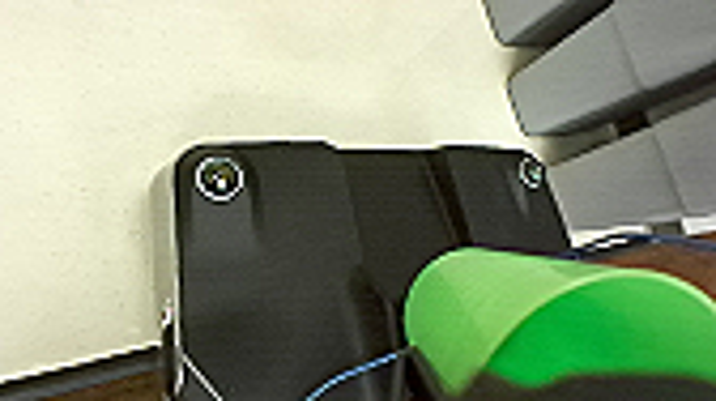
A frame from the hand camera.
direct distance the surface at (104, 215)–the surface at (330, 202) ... 17 in.
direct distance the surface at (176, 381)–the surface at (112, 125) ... 20 in.
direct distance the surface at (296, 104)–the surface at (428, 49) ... 17 in.
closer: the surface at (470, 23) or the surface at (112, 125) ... The surface at (112, 125).
